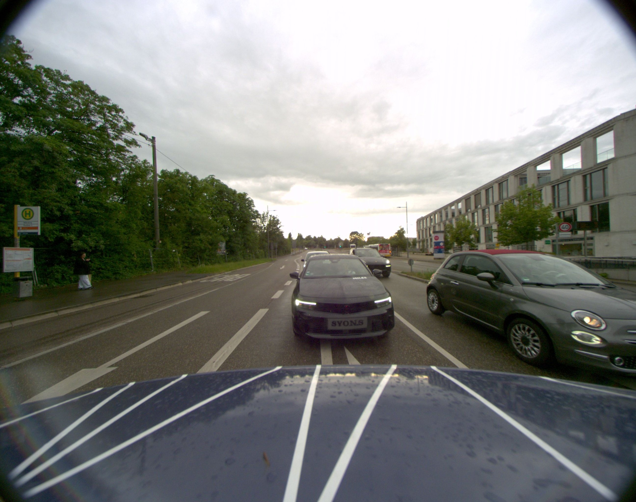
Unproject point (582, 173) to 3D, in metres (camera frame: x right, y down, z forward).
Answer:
(32.57, -9.88, 27.59)

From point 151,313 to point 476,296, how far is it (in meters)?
8.45

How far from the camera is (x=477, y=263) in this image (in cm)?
406

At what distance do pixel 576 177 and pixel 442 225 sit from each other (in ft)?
139

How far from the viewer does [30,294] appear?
311 inches

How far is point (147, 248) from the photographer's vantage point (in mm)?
16417

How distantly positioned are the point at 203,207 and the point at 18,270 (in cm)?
2244

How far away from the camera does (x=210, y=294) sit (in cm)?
978

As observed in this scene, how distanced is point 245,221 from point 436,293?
38.5 meters

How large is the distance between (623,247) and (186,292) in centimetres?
4069

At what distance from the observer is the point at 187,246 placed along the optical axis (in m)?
24.0

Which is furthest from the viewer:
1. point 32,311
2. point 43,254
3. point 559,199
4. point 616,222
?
point 559,199

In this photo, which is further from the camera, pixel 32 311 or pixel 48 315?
pixel 32 311

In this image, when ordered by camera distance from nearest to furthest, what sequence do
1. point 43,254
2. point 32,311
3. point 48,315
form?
1. point 48,315
2. point 32,311
3. point 43,254

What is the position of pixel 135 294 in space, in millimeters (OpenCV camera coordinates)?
(-7778, 1757, 9452)

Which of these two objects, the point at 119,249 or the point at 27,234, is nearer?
the point at 27,234

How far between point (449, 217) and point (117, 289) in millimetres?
72932

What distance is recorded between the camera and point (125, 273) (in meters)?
14.8

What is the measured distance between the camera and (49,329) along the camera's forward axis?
5.73 meters

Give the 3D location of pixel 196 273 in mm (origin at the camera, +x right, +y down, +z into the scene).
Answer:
(-9756, 1584, 17684)

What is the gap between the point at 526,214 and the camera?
680 inches

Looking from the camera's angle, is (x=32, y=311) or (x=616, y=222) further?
(x=616, y=222)

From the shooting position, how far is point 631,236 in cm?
2316
